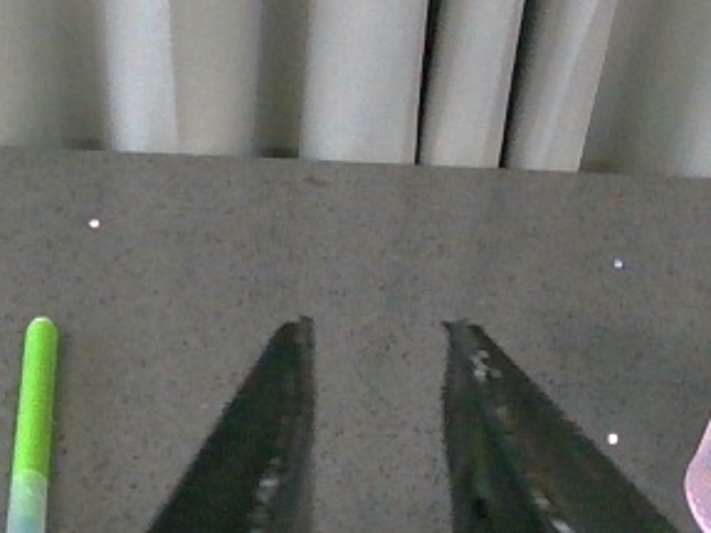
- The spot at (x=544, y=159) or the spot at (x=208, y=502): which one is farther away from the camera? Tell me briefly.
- The spot at (x=544, y=159) sits farther back.
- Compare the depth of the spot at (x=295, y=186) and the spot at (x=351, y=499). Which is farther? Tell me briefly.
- The spot at (x=295, y=186), I'd say.
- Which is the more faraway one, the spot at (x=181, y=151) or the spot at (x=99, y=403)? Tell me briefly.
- The spot at (x=181, y=151) is farther.
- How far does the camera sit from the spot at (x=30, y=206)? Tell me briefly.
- It's roughly 59.0 centimeters from the lens.
